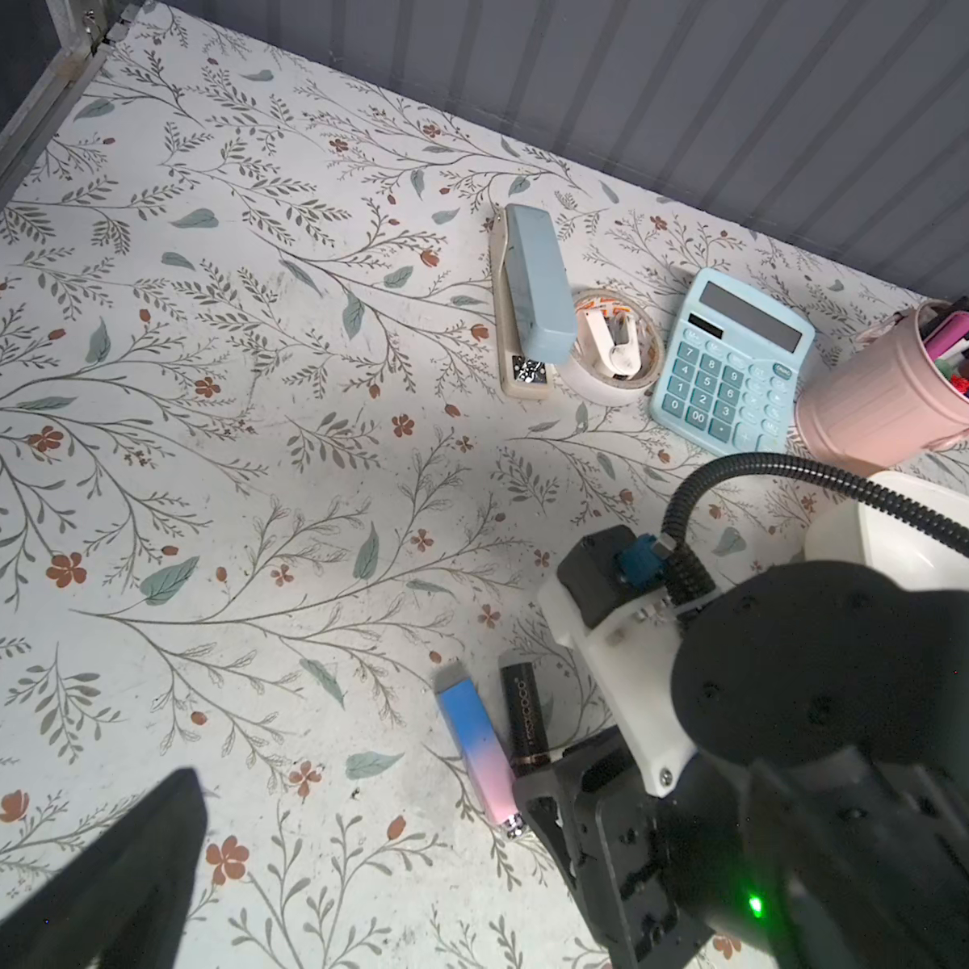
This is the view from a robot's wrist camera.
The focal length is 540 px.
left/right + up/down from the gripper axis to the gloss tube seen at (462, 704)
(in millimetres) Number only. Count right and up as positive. -4, -148
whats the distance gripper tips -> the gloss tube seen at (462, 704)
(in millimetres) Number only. 213
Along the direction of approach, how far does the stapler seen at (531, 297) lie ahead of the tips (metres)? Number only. 0.323
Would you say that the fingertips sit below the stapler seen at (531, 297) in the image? yes
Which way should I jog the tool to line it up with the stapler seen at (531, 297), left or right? right
